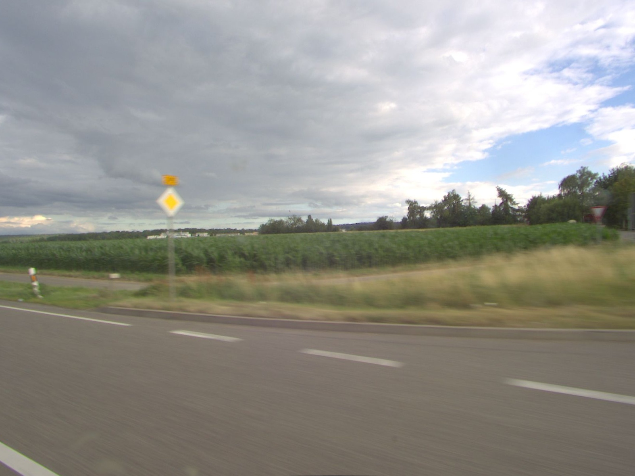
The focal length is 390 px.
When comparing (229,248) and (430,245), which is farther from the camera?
(430,245)

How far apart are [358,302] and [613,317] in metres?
5.65

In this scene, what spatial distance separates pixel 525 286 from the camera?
9695 mm

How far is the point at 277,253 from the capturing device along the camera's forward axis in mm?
22381

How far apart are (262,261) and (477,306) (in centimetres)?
1495

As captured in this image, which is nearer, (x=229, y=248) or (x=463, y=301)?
(x=463, y=301)

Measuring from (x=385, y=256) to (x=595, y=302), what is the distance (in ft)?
50.5

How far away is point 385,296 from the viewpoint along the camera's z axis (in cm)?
1110

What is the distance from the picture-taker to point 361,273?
21346 mm

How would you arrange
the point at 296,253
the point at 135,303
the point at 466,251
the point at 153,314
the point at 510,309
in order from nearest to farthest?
the point at 510,309
the point at 153,314
the point at 135,303
the point at 296,253
the point at 466,251

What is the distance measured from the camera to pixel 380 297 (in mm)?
10970

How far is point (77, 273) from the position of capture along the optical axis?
26139 mm

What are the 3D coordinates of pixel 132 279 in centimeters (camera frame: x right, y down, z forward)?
(-1059, 227, 2276)

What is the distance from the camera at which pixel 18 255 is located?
3390cm

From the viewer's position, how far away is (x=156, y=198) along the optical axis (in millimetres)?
10229

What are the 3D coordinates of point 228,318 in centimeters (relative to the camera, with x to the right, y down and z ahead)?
(-182, 160, 808)

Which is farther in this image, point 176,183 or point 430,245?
point 430,245

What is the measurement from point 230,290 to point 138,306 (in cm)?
371

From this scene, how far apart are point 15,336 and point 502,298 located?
9721mm

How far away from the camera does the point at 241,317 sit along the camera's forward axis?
796cm

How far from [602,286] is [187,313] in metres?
9.42

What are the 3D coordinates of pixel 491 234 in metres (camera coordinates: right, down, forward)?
(13.66, -0.27, 30.10)

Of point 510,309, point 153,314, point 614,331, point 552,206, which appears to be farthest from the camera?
point 552,206
